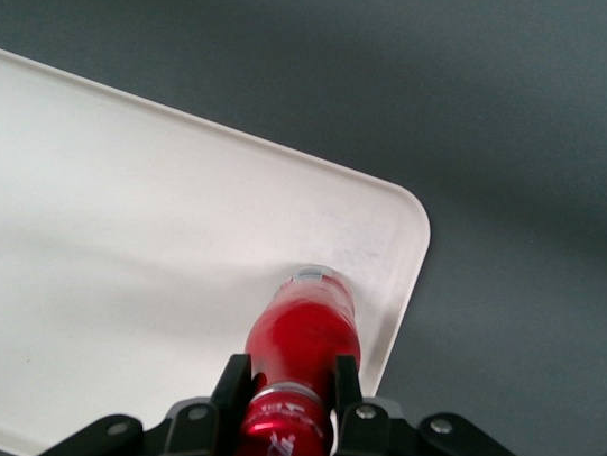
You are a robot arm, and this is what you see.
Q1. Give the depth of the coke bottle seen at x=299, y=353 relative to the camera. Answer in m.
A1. about 0.152 metres

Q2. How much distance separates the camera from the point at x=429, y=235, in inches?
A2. about 11.9 inches

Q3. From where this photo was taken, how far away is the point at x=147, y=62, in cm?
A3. about 30.6 centimetres

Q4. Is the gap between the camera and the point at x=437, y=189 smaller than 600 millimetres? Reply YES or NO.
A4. YES

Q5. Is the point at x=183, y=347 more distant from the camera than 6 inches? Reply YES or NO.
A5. YES

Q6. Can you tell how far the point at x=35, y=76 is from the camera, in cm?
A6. about 30.8 centimetres

